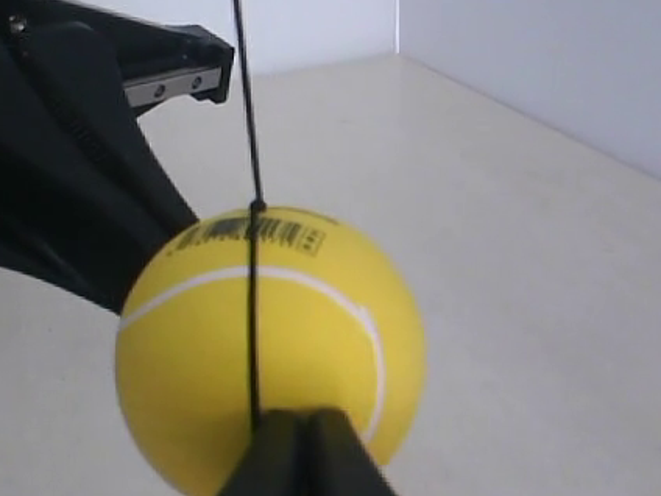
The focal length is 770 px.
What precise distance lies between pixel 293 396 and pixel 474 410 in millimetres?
271

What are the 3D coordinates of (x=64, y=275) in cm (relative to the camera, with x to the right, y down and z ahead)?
(-6.0, 0.6, 17.1)

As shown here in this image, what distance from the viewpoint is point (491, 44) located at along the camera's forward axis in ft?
2.609

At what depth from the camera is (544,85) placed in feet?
2.396

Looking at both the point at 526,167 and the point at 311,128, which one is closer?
the point at 526,167

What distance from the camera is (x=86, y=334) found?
440 millimetres

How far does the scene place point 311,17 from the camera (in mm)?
898

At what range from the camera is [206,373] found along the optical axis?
0.376 feet

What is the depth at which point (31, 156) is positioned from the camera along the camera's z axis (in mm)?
161

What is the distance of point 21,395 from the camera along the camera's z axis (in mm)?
392

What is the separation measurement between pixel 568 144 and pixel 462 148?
0.093 m

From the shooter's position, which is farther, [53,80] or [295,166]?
[295,166]

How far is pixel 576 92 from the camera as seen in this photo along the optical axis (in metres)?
0.693

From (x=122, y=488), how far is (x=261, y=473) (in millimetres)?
261

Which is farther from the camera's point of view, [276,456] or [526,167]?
[526,167]

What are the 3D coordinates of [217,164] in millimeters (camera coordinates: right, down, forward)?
(-100, -74, 681)

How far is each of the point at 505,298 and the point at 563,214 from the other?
5.26 inches

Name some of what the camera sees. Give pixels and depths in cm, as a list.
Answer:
- ball [270,354]: 11.4 cm
